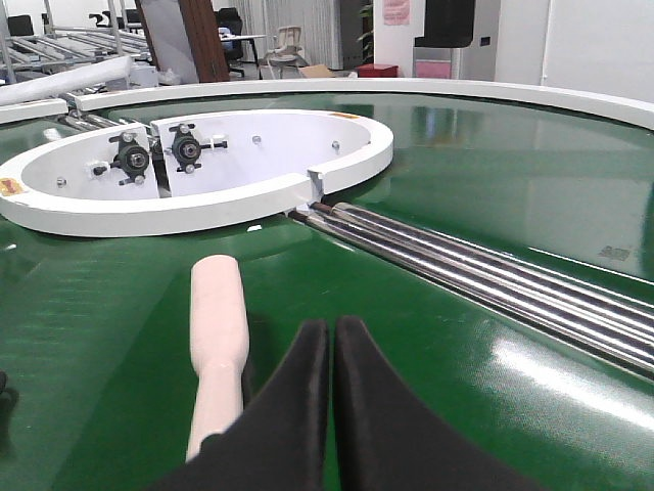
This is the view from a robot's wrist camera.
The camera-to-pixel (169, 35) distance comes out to 210 centimeters.
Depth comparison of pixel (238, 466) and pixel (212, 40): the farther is pixel (212, 40).
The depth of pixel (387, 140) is 83 centimeters.
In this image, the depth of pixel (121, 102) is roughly 150 centimeters.
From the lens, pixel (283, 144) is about 112 centimeters away.
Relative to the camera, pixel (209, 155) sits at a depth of 112 centimeters.
